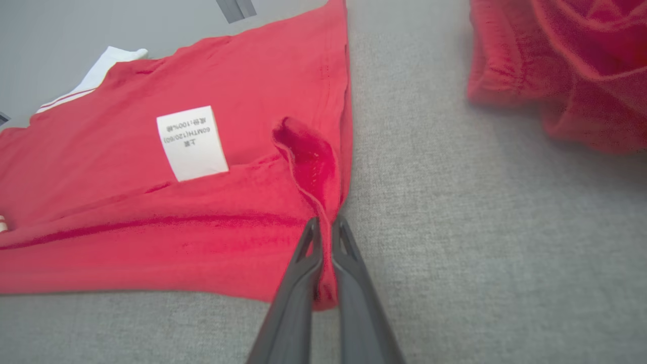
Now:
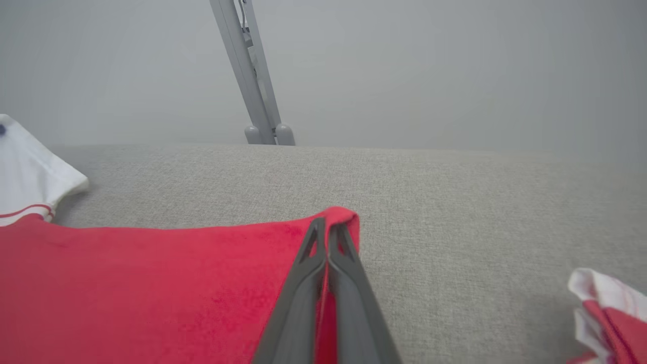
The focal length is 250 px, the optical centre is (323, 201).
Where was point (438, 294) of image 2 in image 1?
[411, 15]
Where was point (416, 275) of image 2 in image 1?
[393, 13]
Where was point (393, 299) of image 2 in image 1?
[378, 27]
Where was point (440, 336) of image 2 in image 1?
[414, 29]
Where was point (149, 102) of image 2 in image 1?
[130, 42]
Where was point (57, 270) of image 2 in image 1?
[125, 101]
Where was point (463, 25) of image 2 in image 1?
out of view
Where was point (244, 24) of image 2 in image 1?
out of view
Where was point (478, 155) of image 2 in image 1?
out of view
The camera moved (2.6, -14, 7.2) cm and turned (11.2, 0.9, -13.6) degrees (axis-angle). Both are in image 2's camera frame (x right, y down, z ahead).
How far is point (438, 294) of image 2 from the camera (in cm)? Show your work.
Same point in image 1: (411, 15)
Lens distortion: small
With the camera's turn undone = (411, 15) rotated by (-11.2, -0.9, 13.6) degrees = (429, 104)
Disparity in y = 104 - 294 = -190 px
Pixels from centre = 104 - 201 = -97 px
Depth = (focal length * move down - pixels from centre * move ahead) / disparity = (250 * (-14) - (-97) * 7.2) / (-190) = (-3500 - (-698.4)) / (-190) = -2801.6 / (-190) = 14.7 cm
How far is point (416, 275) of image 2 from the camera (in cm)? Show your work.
Same point in image 1: (393, 13)
Lens distortion: small
With the camera's turn undone = (393, 13) rotated by (-11.2, -0.9, 13.6) degrees = (414, 99)
Disparity in y = 99 - 275 = -176 px
Pixels from centre = 99 - 201 = -102 px
Depth = (focal length * move down - pixels from centre * move ahead) / disparity = (250 * (-14) - (-102) * 7.2) / (-176) = (-3500 - (-734.4)) / (-176) = -2765.6 / (-176) = 15.7 cm
